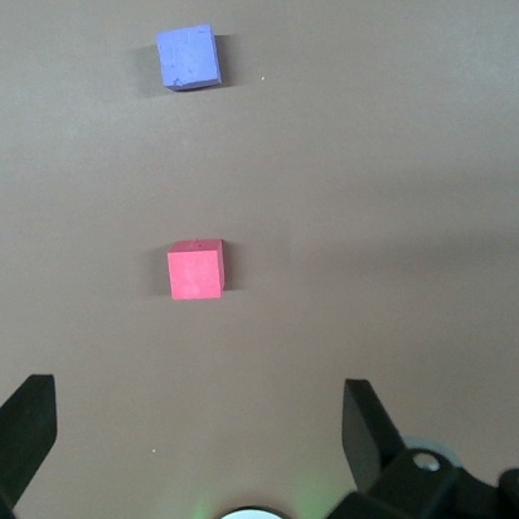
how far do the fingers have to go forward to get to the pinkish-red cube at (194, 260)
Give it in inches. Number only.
16.1
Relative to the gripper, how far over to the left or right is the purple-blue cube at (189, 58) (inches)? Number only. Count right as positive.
-1.4
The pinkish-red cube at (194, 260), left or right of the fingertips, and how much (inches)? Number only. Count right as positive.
-1.3
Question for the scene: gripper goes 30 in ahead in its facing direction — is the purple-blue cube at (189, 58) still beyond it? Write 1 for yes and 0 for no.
0
